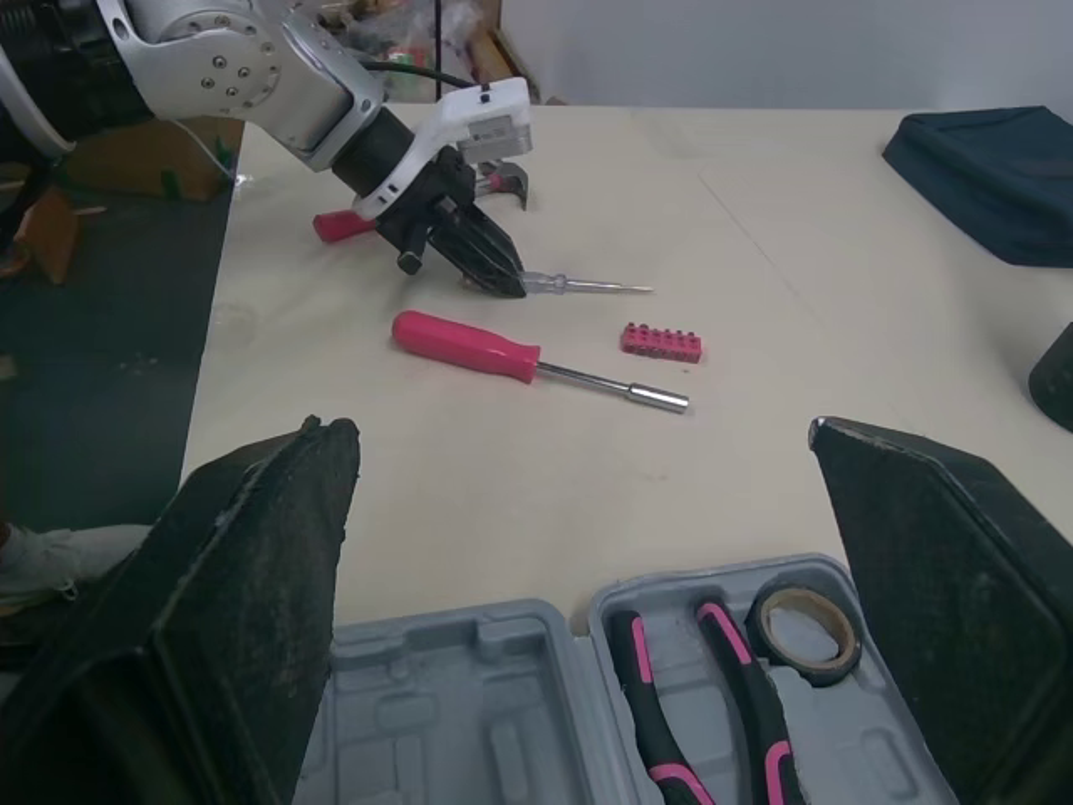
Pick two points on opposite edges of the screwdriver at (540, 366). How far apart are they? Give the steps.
Real span ≈ 16.7 cm
Edges: (393, 326), (687, 407)
Apparent span = √((687 - 393)² + (407 - 326)²) = 305 px
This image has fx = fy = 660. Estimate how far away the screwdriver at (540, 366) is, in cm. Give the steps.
Depth = focal length × real span / apparent span = 660 × 16.7 / 305 = 36.1 cm
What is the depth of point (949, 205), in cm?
57.6
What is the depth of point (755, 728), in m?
0.234
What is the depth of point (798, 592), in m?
0.275
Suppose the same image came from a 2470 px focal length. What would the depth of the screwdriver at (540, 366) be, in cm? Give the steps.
Depth = focal length × real span / apparent span = 2470 × 16.7 / 305 = 135.2 cm
